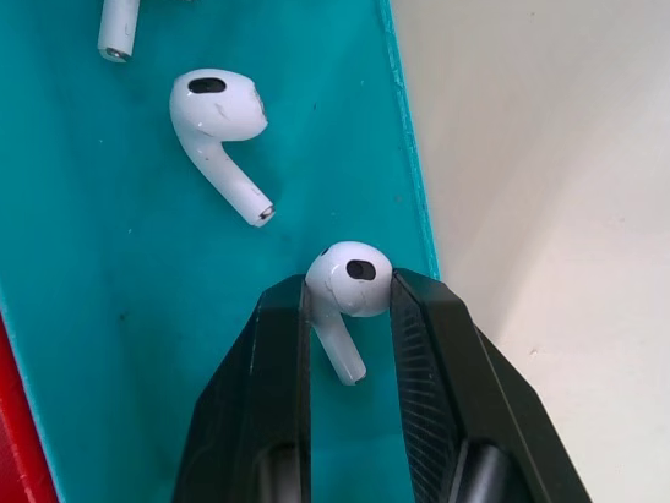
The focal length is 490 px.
1. Estimate the camera's range to point <346, 318>. Use mm. Digits only.
107
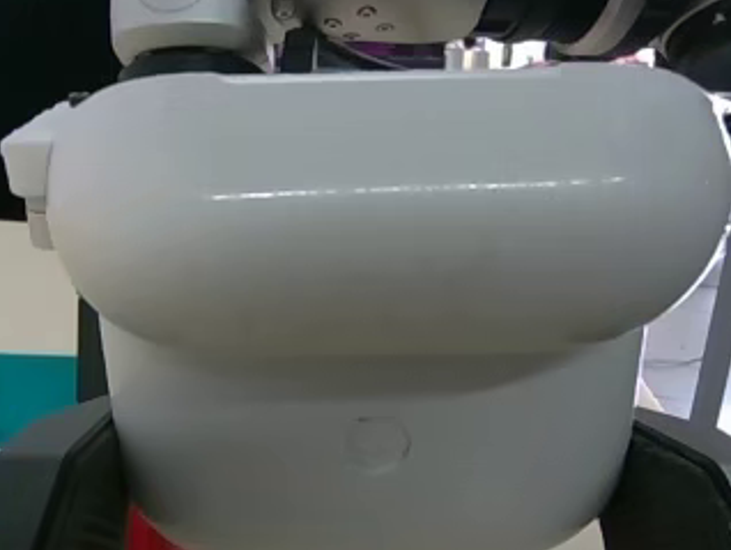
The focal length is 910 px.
2. Estimate the camera's range to point <219, 277>. Use mm. Digits only.
72
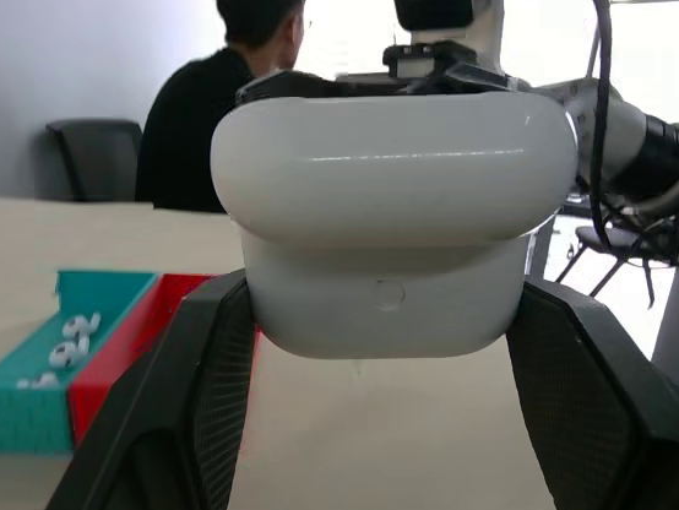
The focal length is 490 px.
3. Estimate the camera's range to point <446, 350>. Use mm. Digits only.
86
